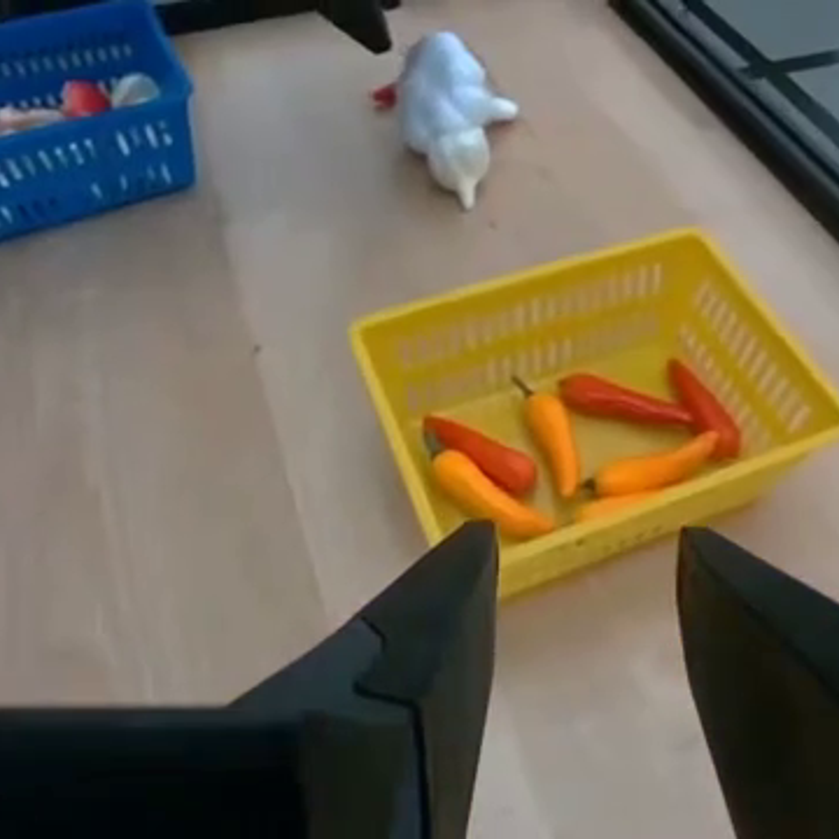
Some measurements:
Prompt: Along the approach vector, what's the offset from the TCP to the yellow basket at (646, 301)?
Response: ~22.8 centimeters

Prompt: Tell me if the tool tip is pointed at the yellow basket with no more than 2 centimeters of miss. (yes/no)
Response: no

